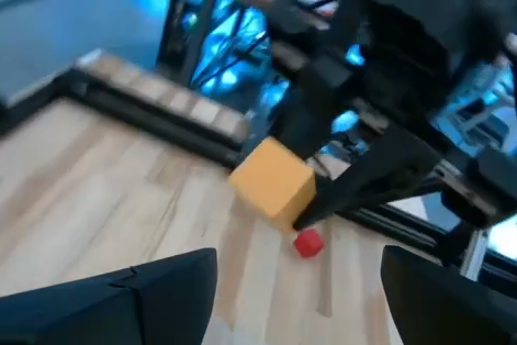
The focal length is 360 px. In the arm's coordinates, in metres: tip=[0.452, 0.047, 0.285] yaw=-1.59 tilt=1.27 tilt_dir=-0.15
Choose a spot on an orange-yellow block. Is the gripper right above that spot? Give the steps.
Orange-yellow block: pixel (273, 181)
Going straight down, the gripper lands: below the image
Offset right in the image ~ 0.000 m
Offset up in the image ~ 0.064 m
Image right, in the arm's axes = (cos(yaw), sin(yaw)) = (cos(-1.59), sin(-1.59)) = (-0.019, -1.000)
Image up, in the arm's axes = (-sin(yaw), cos(yaw)) = (1.000, -0.019)
Move = offset right * image right + offset up * image up = 0.000 * (-0.019, -1.000) + 0.064 * (1.000, -0.019) = (0.064, -0.001) m
New position = tip + move = (0.452, 0.047) + (0.064, -0.001) = (0.516, 0.046) m
Length of the move = sqrt(0.064**2 + (-0.001)**2) = 0.064 m
Lined up (within 0.02 m)? 0.064 >= 0.02, so no
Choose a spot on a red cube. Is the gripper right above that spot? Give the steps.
Red cube: pixel (310, 241)
Going straight down, the gripper lands: below the image
Offset right in the image ~ 0.159 m
Offset up in the image ~ 0.293 m
Image right, in the arm's axes = (cos(yaw), sin(yaw)) = (cos(-1.59), sin(-1.59)) = (-0.019, -1.000)
Image up, in the arm's axes = (-sin(yaw), cos(yaw)) = (1.000, -0.019)
Move = offset right * image right + offset up * image up = 0.159 * (-0.019, -1.000) + 0.293 * (1.000, -0.019) = (0.290, -0.165) m
New position = tip + move = (0.452, 0.047) + (0.290, -0.165) = (0.742, -0.118) m
Length of the move = sqrt(0.290**2 + (-0.165)**2) = 0.334 m
Lined up (within 0.02 m)? 0.334 >= 0.02, so no
